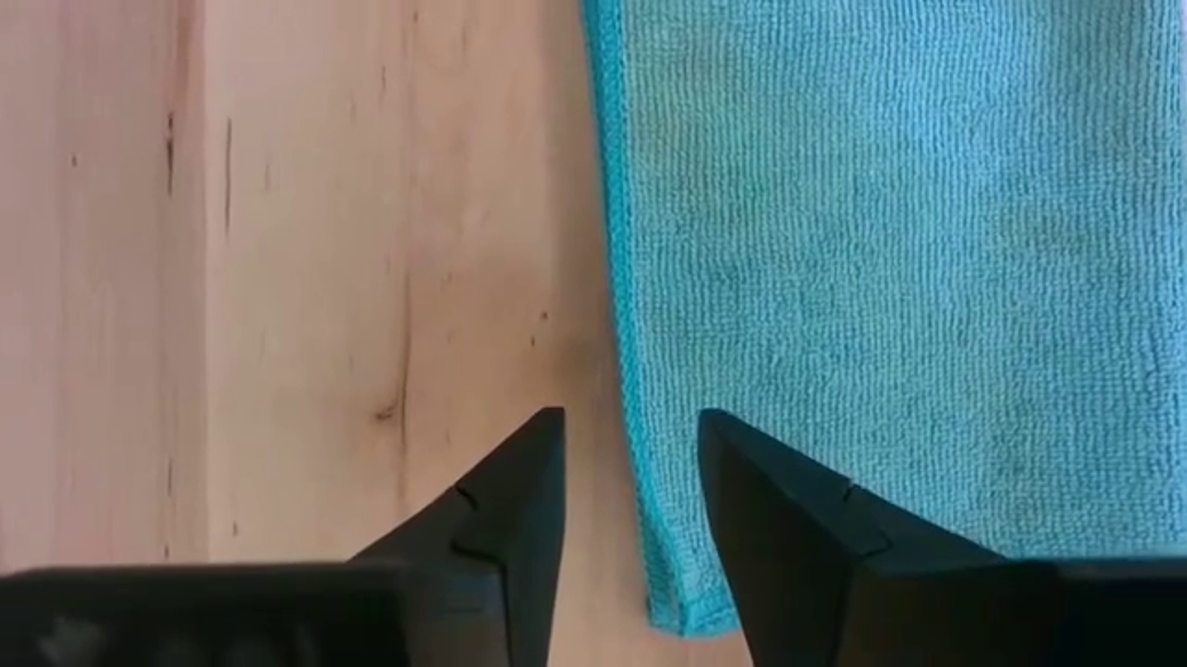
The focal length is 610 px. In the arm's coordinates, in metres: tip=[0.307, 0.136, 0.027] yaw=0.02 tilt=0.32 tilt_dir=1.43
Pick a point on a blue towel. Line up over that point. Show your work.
Blue towel: pixel (893, 163)
Spot straight below the gripper: (628, 407)
Error right in the picture ≈ 0.065 m
Error up in the picture ≈ 0.059 m
Picture right, in the arm's axes = (cos(yaw), sin(yaw)) = (cos(0.02), sin(0.02)) = (1.000, 0.020)
Picture up, in the arm's axes = (-sin(yaw), cos(yaw)) = (-0.020, 1.000)
Move = error right × picture right + error up × picture up = 0.065 × (1.000, 0.020) + 0.059 × (-0.020, 1.000) = (0.064, 0.060) m
New position = tip + move = (0.307, 0.136) + (0.064, 0.060) = (0.371, 0.196) m
Length of the move = √(0.064² + 0.060²) = 0.088 m
Already lined up (within 0.02 m)? 0.088 ≥ 0.02, so no
